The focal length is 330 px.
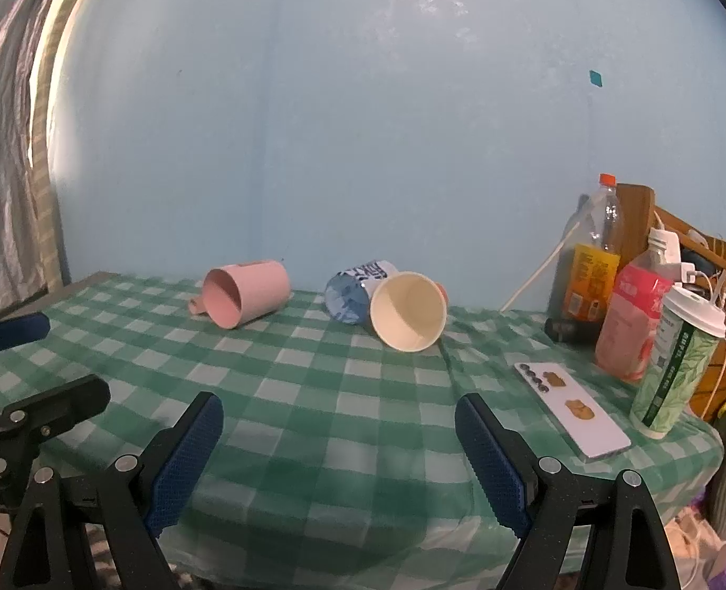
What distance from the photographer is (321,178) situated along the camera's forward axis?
475 mm

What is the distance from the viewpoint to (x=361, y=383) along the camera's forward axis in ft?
0.95

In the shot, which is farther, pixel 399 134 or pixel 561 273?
pixel 561 273

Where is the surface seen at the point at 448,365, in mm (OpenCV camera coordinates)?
(92, 75, 337)

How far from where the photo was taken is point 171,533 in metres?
0.14

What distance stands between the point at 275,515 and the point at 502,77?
61.6cm

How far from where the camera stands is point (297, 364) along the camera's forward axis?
30.9 centimetres

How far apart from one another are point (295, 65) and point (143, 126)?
0.30m

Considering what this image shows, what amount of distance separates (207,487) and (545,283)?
0.57 metres

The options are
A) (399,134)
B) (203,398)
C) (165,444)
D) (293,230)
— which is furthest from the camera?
(293,230)

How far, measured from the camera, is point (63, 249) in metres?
0.51

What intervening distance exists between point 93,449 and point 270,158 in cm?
45.4

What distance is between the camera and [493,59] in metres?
0.40

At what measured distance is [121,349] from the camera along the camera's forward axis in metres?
0.28

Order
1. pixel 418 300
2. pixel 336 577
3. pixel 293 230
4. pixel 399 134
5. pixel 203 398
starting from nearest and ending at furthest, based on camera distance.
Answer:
pixel 203 398
pixel 336 577
pixel 418 300
pixel 399 134
pixel 293 230

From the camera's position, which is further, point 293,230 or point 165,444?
point 293,230

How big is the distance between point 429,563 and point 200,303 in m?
0.38

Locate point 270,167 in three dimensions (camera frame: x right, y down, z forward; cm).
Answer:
(-14.1, -20.3, 47.0)

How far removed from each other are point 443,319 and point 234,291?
0.27 meters

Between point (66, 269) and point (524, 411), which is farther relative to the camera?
point (66, 269)

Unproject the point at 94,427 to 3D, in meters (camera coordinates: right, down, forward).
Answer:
(-0.203, 0.099, 0.169)

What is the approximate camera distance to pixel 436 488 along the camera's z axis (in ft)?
0.58

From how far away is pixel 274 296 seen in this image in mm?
391
